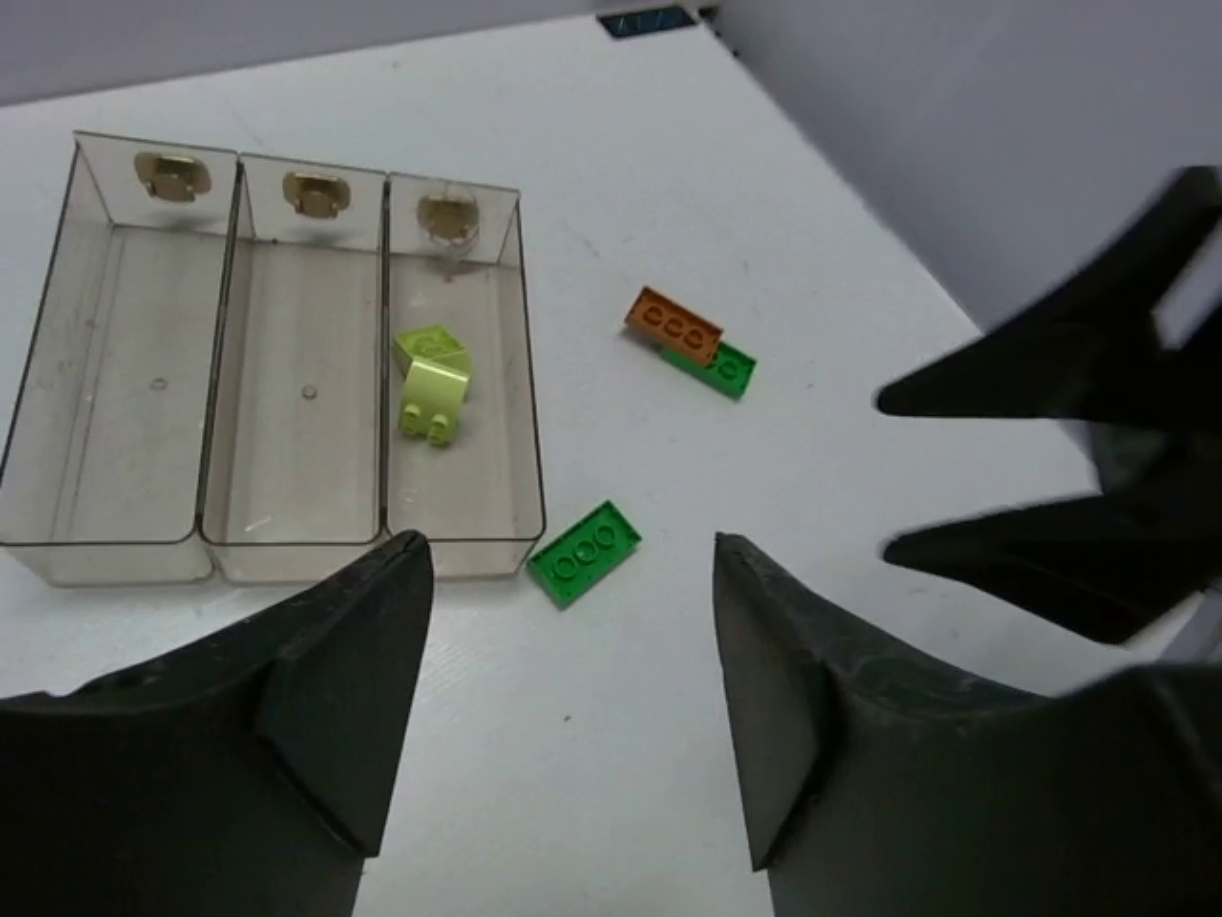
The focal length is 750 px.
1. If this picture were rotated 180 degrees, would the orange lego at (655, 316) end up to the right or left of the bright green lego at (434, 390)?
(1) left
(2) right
1
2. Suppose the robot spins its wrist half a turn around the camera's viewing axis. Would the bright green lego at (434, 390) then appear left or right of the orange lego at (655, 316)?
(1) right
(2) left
1
